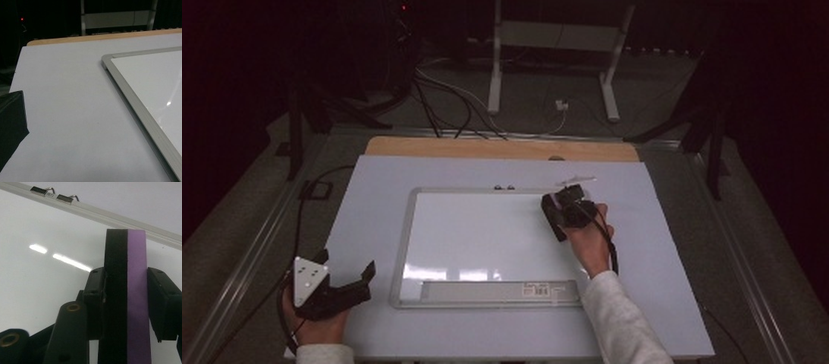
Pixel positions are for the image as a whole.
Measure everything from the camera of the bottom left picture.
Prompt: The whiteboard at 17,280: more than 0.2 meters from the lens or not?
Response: No.

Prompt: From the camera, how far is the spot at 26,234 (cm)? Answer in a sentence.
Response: Measured from the camera, the spot at 26,234 is 17.8 centimeters away.

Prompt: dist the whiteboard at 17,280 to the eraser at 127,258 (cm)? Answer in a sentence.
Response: The vector from the whiteboard at 17,280 to the eraser at 127,258 has a length of 10.8 centimeters.

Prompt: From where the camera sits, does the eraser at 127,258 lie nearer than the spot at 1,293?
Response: Yes.

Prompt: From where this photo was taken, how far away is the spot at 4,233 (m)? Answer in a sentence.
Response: The camera sees the spot at 4,233 at a depth of 0.180 meters.

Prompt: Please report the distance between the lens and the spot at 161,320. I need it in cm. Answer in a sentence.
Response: From the viewpoint of this photo, the spot at 161,320 is 7.2 centimeters away.

